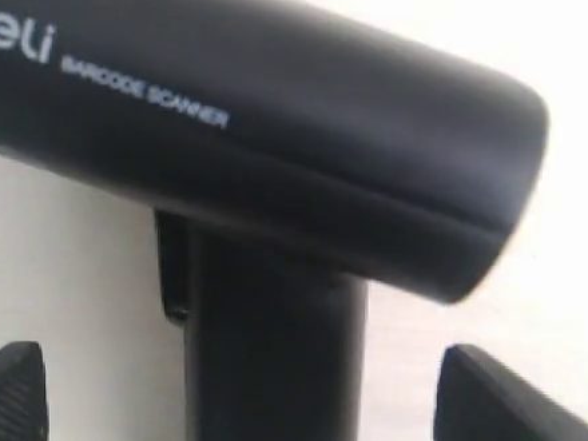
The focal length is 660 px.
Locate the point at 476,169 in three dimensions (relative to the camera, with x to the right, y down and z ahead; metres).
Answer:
(0.026, -0.007, 0.097)

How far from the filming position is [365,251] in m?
0.103

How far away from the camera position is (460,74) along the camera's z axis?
0.103 meters

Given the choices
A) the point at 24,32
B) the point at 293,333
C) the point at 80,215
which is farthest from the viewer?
the point at 80,215

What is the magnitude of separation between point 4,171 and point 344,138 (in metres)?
0.108

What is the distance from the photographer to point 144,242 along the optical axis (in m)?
0.167

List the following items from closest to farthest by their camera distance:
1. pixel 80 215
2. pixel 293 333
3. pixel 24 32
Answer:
pixel 24 32, pixel 293 333, pixel 80 215

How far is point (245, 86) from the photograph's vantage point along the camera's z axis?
93mm

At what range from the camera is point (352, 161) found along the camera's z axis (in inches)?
3.76

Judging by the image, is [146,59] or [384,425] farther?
[384,425]

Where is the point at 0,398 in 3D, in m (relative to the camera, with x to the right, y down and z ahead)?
(-0.042, 0.026, 0.092)

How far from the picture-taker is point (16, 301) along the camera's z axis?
0.172 m

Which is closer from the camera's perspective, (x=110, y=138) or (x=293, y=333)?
(x=110, y=138)

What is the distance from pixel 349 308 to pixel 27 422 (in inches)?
2.41

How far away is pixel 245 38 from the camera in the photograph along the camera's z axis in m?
0.095

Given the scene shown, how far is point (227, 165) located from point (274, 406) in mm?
60

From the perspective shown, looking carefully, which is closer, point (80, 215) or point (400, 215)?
point (400, 215)

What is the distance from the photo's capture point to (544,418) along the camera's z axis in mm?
94

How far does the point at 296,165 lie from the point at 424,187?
0.019 metres

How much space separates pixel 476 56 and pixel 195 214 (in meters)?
0.084

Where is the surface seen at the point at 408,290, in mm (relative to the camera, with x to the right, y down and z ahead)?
(19, 11, 110)

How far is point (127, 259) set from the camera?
16.8 cm
